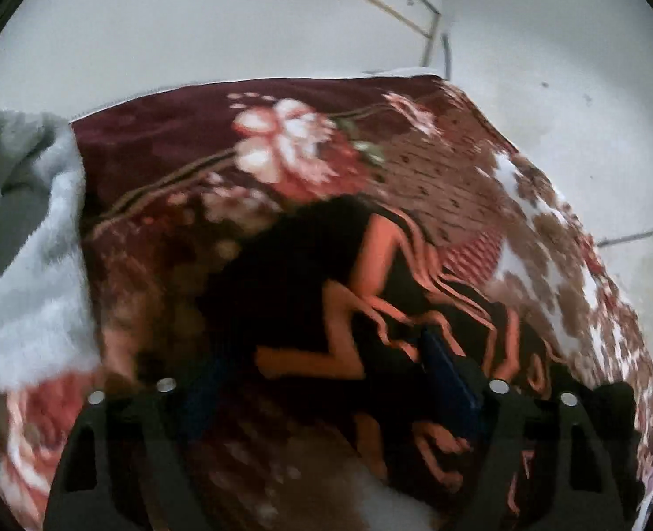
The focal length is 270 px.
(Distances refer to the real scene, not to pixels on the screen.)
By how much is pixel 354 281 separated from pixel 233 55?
261 millimetres

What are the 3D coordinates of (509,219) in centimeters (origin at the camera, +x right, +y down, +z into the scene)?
(26.9, -6.7, 33.0)

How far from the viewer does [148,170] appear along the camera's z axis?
11.9cm

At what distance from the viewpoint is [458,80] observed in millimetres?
560

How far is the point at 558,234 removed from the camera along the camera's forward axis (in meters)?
0.419

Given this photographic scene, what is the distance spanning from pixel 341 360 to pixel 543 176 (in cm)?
75.2

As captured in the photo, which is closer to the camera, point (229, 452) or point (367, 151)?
point (229, 452)

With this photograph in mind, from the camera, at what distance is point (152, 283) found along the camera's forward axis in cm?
9.6

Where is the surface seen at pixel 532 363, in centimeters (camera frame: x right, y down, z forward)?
(17.6, 8.5, 17.1)

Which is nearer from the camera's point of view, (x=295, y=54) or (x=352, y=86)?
(x=295, y=54)

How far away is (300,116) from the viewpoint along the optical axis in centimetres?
20.5

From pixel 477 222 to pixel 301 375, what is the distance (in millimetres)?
266

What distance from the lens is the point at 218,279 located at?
0.354ft

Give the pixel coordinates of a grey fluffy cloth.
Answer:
[29,244]

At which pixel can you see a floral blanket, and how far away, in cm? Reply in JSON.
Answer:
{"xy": [162, 156], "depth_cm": 12.7}

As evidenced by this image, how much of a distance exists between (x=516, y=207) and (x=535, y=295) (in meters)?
0.206

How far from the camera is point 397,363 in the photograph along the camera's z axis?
0.097 metres

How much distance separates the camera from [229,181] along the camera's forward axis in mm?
142
